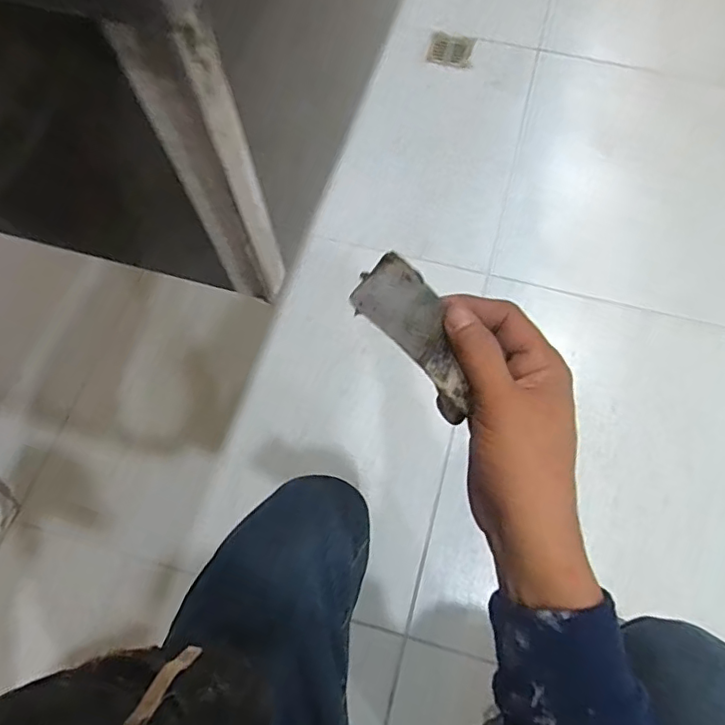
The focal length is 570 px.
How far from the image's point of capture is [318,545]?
1.983 feet

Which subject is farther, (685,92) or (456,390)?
(685,92)

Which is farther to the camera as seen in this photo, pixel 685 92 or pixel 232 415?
pixel 685 92

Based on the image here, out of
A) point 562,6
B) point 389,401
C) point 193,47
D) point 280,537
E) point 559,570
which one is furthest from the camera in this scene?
point 562,6

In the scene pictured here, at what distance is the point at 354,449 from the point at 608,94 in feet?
2.985

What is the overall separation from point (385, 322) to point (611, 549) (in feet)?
2.323

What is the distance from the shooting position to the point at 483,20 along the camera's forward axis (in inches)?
50.04

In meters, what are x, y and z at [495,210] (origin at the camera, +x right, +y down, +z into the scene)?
(0.250, -0.285, 1.044)

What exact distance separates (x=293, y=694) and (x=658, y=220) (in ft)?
3.436

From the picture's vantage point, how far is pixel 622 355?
0.953 metres

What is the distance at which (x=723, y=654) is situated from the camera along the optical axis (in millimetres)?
339

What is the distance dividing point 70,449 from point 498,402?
2.779 ft

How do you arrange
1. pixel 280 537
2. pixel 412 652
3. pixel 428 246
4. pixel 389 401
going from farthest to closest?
pixel 428 246
pixel 389 401
pixel 412 652
pixel 280 537

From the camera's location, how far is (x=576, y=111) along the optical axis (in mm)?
1143

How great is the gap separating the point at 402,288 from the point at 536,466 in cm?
11.5

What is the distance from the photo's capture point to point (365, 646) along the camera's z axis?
2.642 feet

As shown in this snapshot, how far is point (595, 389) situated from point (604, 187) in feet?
1.449

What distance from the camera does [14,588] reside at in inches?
33.69

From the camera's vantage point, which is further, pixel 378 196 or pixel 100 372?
pixel 378 196

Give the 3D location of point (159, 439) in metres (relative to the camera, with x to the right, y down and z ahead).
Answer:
(-0.327, 0.124, 0.940)

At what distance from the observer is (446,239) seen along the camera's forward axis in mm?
1039

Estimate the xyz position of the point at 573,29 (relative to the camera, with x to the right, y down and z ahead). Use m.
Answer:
(0.485, -0.765, 1.259)

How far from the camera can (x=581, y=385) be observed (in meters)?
0.967
